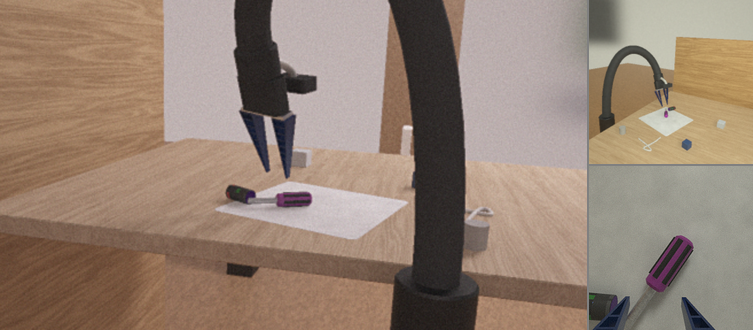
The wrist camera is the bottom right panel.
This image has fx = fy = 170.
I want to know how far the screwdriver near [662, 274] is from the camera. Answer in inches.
The camera is 6.5 in from the screwdriver near [662, 274].

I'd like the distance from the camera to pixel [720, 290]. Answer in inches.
I'd say 7.4 in.

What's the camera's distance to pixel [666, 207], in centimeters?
Estimated at 20.1 cm.

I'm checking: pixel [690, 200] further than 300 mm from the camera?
No

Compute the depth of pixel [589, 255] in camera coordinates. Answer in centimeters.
I'd estimate 19.1 cm.

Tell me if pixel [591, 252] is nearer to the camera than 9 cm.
No

